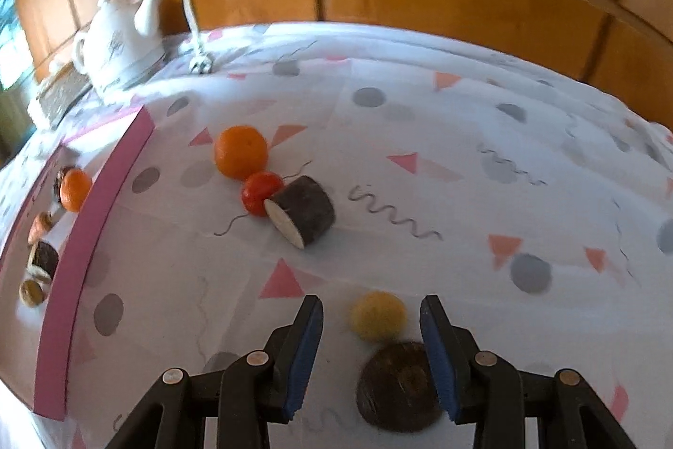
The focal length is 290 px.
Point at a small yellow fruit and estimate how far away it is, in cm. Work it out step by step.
Position in the image: (378, 315)
Opposite edges: (350, 317), (407, 317)
Size in the image = 407 − 350 = 57 px
True size ≈ 2.7 cm
Distance = focal length × true size ÷ size in the image = 290 × 2.7 ÷ 57 = 13.7 cm
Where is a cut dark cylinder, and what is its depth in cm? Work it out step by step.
Position in the image: (304, 217)
Opposite edges: (283, 187), (322, 236)
Size in the image = √((322 − 283)² + (236 − 187)²) = 63 px
True size ≈ 3.5 cm
Distance = focal length × true size ÷ size in the image = 290 × 3.5 ÷ 63 = 16.1 cm
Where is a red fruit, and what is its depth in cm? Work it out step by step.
Position in the image: (261, 191)
Opposite edges: (247, 212), (271, 171)
Size in the image = √((271 − 247)² + (212 − 171)²) = 48 px
True size ≈ 2.9 cm
Distance = focal length × true size ÷ size in the image = 290 × 2.9 ÷ 48 = 17.5 cm
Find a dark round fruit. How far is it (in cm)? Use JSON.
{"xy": [399, 387], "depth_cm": 10.9}
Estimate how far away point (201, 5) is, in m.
0.33
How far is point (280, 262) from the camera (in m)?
0.16
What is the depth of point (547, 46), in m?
0.28
